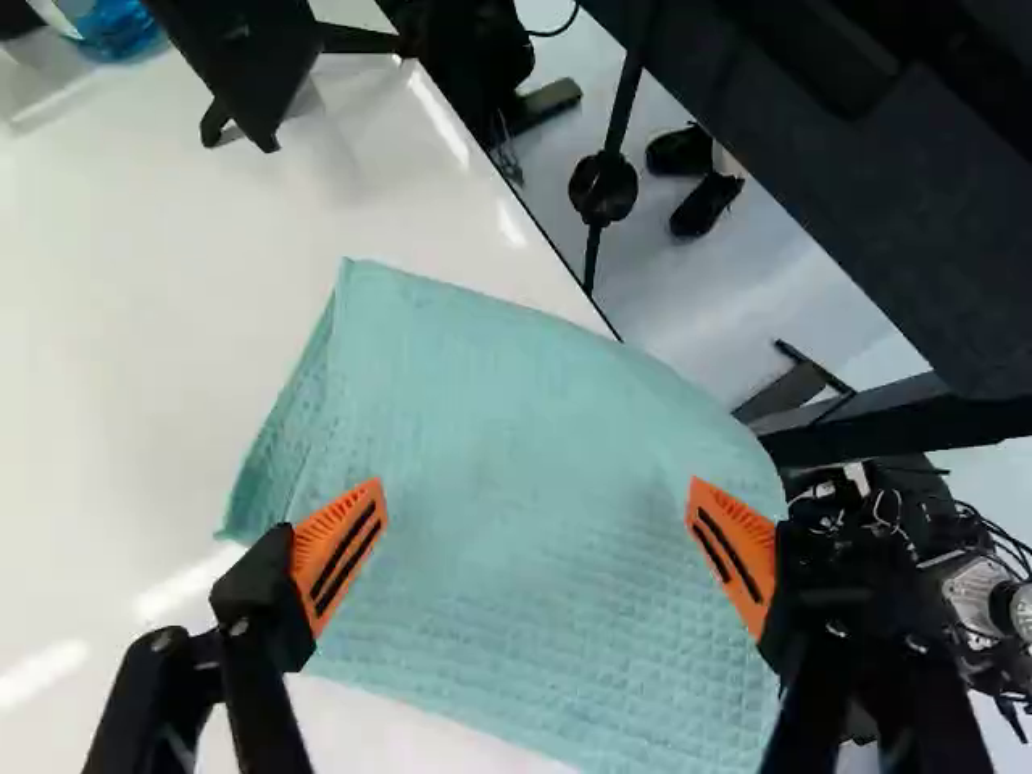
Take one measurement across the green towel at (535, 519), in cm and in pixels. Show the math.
Real size ≈ 19.3 cm
Endpoints: (461, 719), (603, 337)
Apparent size = sqrt((603 - 461)^2 + (719 - 337)^2) = 408 px
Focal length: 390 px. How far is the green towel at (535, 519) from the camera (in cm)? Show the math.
Distance = focal length * real size / apparent size = 390 * 19.3 / 408 = 18.4 cm
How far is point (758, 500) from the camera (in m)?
0.19
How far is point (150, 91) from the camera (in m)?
0.26
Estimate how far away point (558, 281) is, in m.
0.23
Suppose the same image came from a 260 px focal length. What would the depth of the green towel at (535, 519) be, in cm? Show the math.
Distance = focal length * real size / apparent size = 260 * 19.3 / 408 = 12.3 cm
